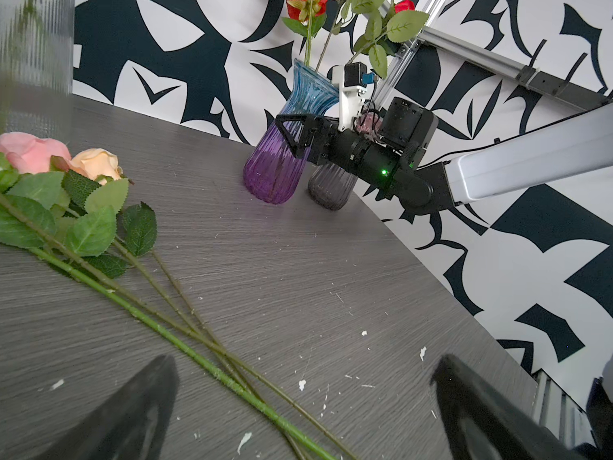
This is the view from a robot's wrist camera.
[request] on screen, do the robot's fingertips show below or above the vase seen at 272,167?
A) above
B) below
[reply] B) below
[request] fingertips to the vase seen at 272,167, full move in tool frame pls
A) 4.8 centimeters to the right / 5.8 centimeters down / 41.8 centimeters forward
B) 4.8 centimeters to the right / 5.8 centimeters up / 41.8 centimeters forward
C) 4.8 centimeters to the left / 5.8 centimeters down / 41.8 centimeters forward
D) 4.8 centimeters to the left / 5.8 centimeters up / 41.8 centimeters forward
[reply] C) 4.8 centimeters to the left / 5.8 centimeters down / 41.8 centimeters forward
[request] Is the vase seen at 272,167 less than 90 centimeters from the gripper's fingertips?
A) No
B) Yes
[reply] B) Yes
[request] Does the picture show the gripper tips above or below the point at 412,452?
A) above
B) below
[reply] A) above
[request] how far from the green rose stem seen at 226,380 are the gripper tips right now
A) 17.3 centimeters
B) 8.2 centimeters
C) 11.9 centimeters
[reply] A) 17.3 centimeters
